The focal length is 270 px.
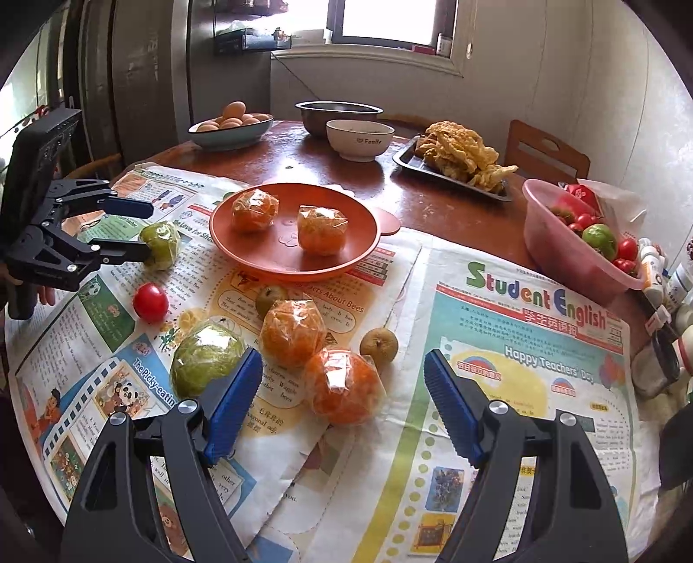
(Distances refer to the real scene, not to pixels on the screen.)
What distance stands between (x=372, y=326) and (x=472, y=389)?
0.101m

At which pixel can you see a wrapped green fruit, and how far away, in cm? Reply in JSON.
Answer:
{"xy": [162, 246], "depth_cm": 18.1}

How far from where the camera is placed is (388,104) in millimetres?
1017

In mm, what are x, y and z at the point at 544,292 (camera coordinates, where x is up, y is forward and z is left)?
(-6, 203, -194)

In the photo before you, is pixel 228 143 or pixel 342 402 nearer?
pixel 342 402

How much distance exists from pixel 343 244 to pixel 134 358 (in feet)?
0.602

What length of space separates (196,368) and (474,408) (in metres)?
0.117

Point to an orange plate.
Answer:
(243, 254)

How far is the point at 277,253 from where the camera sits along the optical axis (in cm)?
22.1

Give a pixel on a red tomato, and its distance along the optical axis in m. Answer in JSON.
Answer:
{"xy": [151, 302], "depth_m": 0.151}

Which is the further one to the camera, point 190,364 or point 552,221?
point 552,221

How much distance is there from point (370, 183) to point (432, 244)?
0.504 feet

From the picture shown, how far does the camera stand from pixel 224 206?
0.232 meters

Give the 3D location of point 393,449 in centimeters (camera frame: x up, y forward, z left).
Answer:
(-8.8, 12.2, -2.7)

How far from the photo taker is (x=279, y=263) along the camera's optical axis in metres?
0.213

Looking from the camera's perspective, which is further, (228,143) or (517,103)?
(517,103)

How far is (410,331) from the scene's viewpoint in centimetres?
17.9

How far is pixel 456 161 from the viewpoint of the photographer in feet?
1.231

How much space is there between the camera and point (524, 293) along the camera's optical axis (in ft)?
0.671

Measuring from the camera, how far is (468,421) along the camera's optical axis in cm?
7.0
